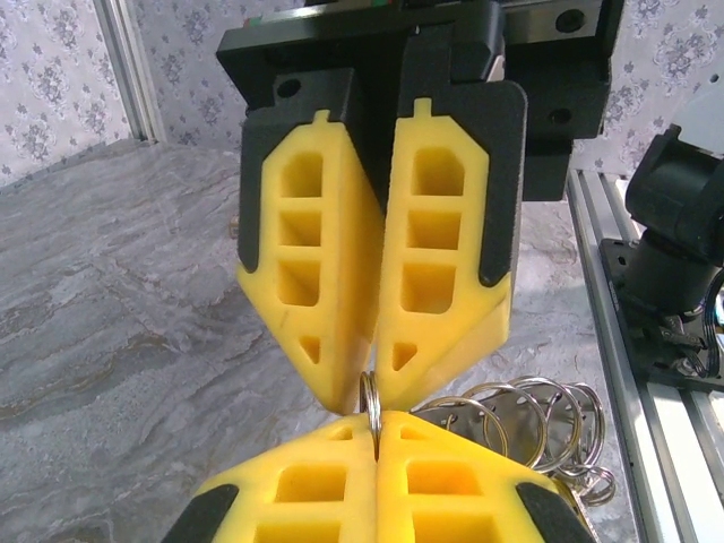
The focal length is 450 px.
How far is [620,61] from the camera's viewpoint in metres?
0.56

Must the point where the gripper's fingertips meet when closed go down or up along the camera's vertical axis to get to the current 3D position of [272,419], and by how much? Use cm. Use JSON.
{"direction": "down", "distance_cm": 6.5}

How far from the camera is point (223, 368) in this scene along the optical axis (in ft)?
1.10

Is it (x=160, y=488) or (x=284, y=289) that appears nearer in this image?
(x=284, y=289)

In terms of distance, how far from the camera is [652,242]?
1.196 ft

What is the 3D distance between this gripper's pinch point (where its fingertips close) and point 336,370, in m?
0.02

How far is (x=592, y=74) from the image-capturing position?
4.18 inches

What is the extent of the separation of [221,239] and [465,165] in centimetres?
43.4

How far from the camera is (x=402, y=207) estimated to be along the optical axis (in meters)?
0.09

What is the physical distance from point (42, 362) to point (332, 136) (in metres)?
0.35

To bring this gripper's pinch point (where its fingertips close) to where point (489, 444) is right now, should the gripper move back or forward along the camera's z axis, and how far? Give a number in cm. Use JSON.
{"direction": "forward", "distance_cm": 17.1}

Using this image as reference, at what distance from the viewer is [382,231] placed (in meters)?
0.13

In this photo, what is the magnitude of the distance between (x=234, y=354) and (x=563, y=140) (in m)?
0.29

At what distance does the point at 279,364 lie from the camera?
0.34 metres

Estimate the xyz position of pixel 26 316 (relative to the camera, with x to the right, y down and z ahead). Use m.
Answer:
(-0.294, 0.038, 0.378)

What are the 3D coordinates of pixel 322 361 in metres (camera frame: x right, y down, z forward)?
(-0.009, 0.019, 0.094)

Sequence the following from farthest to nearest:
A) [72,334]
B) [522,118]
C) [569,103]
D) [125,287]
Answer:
[125,287], [72,334], [569,103], [522,118]

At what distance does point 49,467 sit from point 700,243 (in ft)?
1.51

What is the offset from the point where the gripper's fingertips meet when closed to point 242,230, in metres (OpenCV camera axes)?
(-0.030, -0.045, 0.010)

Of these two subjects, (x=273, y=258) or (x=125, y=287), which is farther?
(x=125, y=287)

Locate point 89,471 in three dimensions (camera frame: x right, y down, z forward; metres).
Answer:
(-0.169, 0.121, 0.267)

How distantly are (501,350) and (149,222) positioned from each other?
409 millimetres

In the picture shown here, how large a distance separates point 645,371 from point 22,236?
2.022ft

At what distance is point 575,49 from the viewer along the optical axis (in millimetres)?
104

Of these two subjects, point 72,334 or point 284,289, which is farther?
point 72,334

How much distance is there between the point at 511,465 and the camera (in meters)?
0.07

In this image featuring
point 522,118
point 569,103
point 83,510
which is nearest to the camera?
point 522,118
